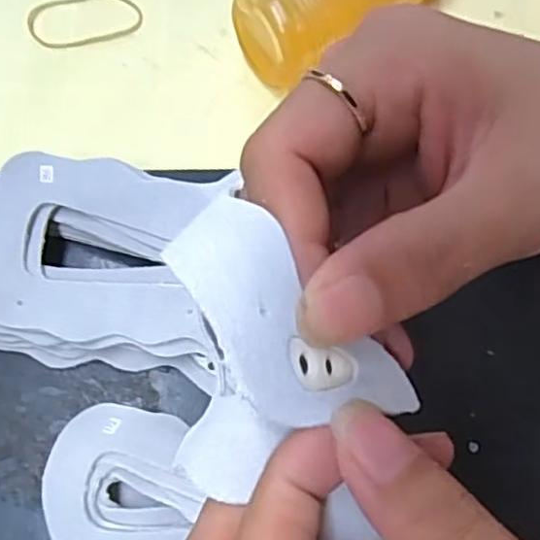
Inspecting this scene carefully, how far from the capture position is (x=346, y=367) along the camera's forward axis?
0.479 ft

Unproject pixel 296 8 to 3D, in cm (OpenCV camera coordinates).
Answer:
(1.2, -11.9, 31.5)

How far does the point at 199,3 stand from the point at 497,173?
26.3 cm

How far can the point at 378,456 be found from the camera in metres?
0.134

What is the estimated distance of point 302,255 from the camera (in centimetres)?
14.1

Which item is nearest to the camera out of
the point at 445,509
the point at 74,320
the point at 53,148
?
the point at 445,509

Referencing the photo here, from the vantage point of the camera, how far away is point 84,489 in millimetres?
245

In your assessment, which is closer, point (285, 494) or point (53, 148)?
point (285, 494)

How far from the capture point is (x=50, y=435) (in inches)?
10.68

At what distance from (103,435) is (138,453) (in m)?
0.017

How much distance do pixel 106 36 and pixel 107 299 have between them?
6.36 inches

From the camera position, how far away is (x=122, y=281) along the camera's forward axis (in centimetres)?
27.1

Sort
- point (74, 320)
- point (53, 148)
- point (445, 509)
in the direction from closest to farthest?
point (445, 509) → point (74, 320) → point (53, 148)

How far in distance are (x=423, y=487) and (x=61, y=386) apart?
190 millimetres

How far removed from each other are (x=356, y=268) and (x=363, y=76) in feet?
0.135

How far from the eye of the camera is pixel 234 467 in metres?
0.147

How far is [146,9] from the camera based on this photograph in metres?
0.362

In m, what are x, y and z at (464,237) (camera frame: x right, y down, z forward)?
(0.039, -0.006, 0.138)

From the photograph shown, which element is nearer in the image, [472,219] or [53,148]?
[472,219]

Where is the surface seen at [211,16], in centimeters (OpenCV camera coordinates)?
(-3.2, -13.3, 36.1)

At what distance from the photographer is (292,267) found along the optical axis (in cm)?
13.9
